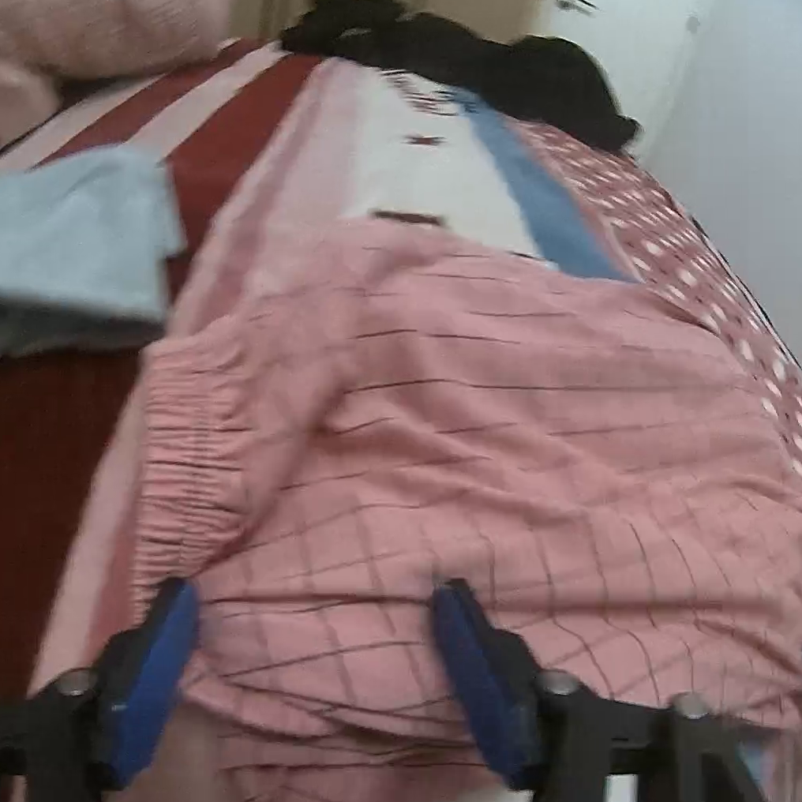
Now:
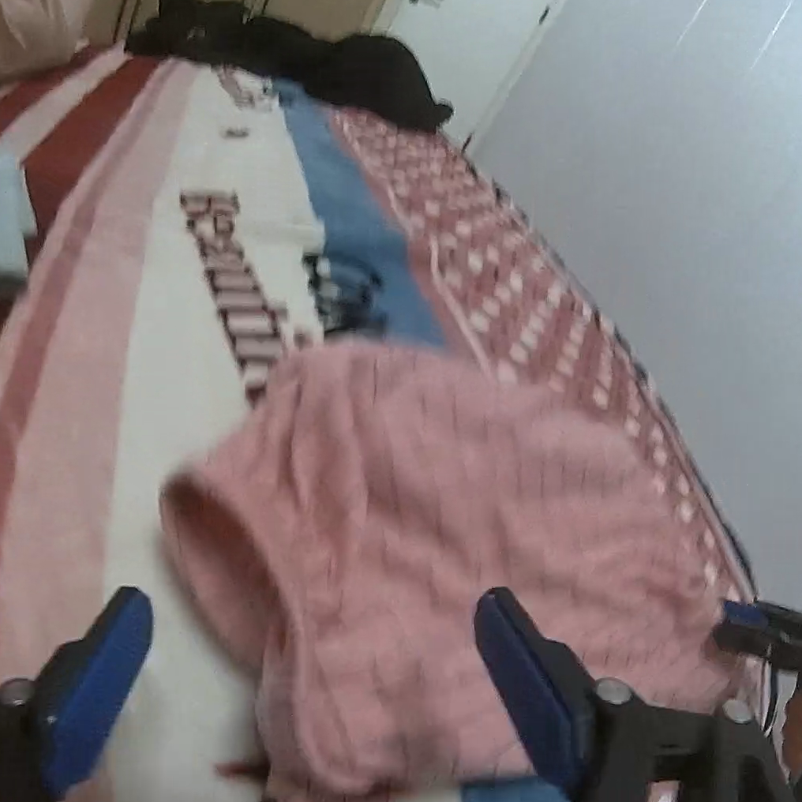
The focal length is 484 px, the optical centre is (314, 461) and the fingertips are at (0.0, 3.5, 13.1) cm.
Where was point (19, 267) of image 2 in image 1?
[146, 305]
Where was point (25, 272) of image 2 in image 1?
[159, 311]
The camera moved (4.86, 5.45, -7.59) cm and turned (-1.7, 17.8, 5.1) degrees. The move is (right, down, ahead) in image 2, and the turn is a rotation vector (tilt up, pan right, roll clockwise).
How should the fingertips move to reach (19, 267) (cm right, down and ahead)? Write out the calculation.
In image 1: (146, 305)
Lens distortion: too large to triangulate
Estimated depth ≈ 22.3 cm
Right of the camera ≈ -16.9 cm
Down from the camera ≈ -11.1 cm
From the fingertips = (right, down, depth) − fingertips = (-16.9, -11.1, 22.3) − (0.0, 3.5, 13.1) = (-16.9, -14.6, 9.2) cm
If I closed now, would that point be between the fingertips? no
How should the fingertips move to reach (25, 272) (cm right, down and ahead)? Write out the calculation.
In image 1: (159, 311)
Lens distortion: too large to triangulate
Estimated depth ≈ 22.8 cm
Right of the camera ≈ -16.7 cm
Down from the camera ≈ -10.9 cm
From the fingertips = (right, down, depth) − fingertips = (-16.7, -10.9, 22.8) − (0.0, 3.5, 13.1) = (-16.7, -14.4, 9.7) cm
If I closed now, would that point be between the fingertips? no
